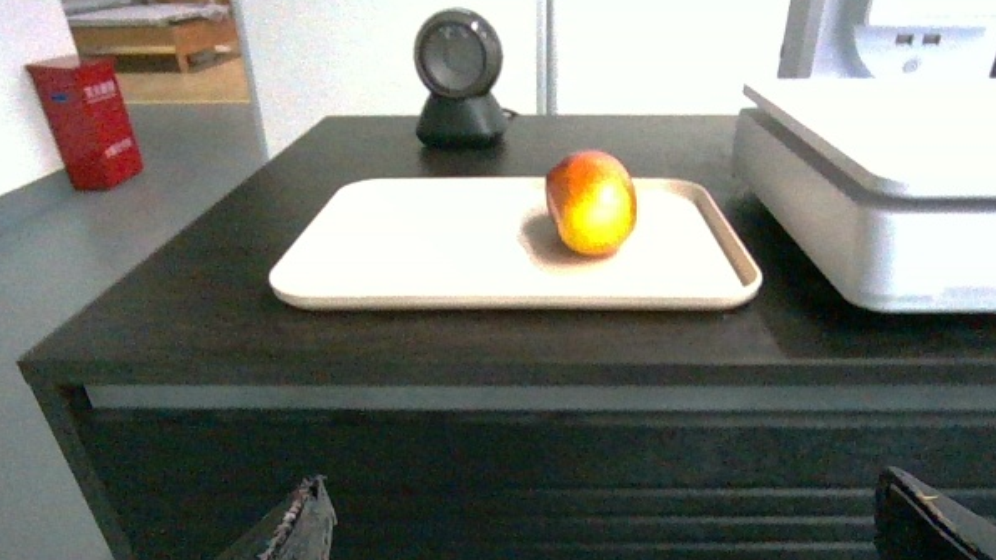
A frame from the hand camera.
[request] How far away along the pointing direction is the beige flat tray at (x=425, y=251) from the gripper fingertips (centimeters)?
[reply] Roughly 37.3 centimeters.
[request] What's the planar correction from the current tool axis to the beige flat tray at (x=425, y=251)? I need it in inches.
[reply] 3.4 inches left; 4.5 inches down.
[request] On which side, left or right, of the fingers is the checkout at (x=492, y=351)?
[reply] Left.
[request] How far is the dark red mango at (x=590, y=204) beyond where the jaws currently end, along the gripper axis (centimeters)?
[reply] Roughly 35.1 centimeters.
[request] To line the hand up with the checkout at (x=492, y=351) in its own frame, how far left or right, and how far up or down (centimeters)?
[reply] 3.3 centimeters left; 11.8 centimeters down.
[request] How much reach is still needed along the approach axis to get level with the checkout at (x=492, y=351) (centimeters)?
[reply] Roughly 23.8 centimeters.
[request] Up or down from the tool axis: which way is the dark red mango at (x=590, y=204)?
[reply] Down.
